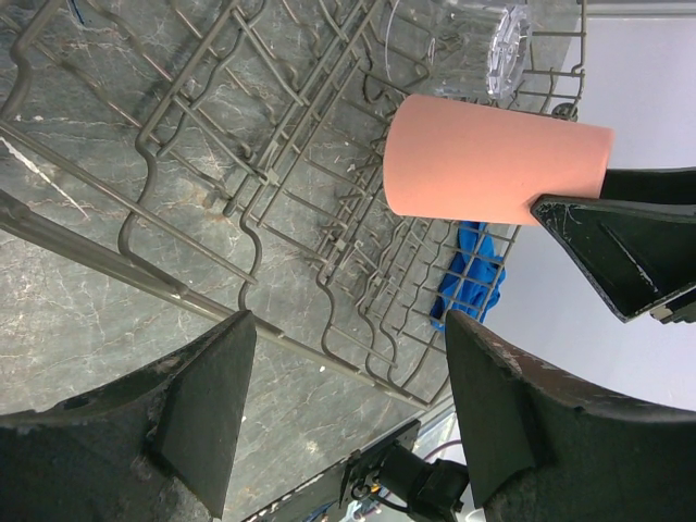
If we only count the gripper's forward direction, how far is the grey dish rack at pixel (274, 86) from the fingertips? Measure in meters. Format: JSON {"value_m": 0.182}
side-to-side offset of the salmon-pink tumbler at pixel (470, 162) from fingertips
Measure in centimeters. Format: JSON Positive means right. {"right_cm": 7.3}
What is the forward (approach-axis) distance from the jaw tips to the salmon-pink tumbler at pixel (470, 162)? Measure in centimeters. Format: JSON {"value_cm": 12.8}
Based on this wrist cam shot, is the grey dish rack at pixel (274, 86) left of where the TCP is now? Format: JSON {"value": true}
